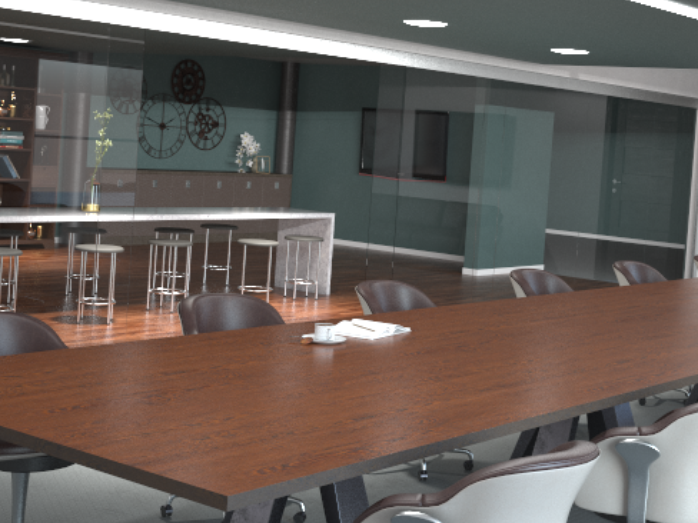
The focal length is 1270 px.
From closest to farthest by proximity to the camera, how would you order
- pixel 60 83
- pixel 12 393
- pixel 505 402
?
pixel 12 393 → pixel 505 402 → pixel 60 83

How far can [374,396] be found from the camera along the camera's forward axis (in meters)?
3.38

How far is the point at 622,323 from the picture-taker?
16.6ft

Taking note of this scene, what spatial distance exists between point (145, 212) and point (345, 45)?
2.31 meters

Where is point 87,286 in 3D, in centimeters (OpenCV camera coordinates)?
(-136, 13, 681)

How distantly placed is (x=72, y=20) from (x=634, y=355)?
11.8 feet

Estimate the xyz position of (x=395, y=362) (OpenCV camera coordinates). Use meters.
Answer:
(0.14, 0.31, 3.91)

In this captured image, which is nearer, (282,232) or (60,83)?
(60,83)

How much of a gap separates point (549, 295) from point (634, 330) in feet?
3.35

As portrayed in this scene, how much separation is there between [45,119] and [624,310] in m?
3.04

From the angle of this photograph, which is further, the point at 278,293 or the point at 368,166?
the point at 368,166

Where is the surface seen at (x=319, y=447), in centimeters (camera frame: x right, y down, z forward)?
(-6, 41, 281)

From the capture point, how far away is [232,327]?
4803mm

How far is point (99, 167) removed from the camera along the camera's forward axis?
22.2ft

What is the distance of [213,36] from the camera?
23.7ft

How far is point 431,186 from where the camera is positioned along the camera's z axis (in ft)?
29.6

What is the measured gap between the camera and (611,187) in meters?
11.1

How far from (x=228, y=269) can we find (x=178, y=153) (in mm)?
4203

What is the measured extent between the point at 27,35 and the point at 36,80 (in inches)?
9.0

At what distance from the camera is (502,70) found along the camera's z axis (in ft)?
31.2

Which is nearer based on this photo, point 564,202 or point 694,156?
point 564,202

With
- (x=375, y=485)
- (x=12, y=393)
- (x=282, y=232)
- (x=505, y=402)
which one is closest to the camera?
(x=12, y=393)

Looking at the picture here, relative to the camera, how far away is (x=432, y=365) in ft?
12.8
